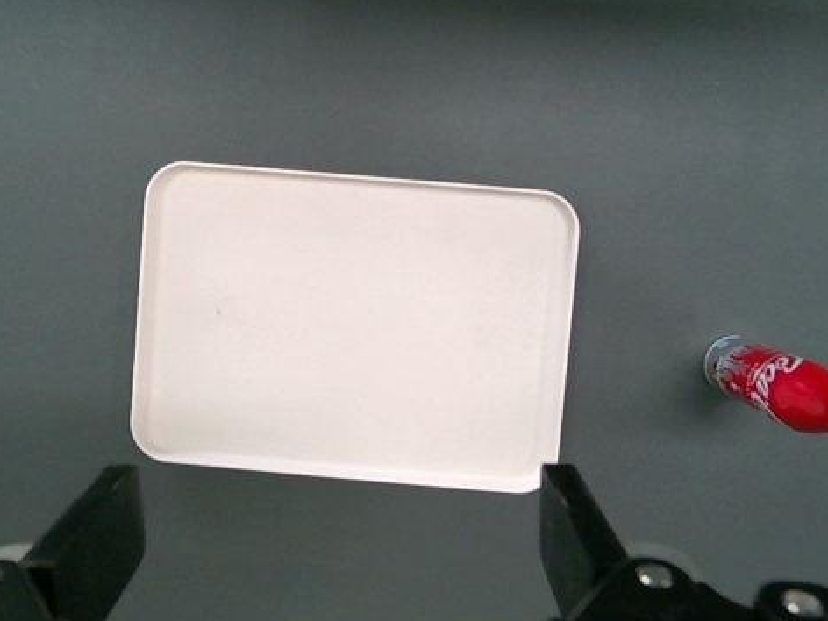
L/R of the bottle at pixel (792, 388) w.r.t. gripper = Right.
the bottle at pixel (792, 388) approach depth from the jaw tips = 304 mm.
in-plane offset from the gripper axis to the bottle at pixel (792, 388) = Right by 297 mm; down by 86 mm.
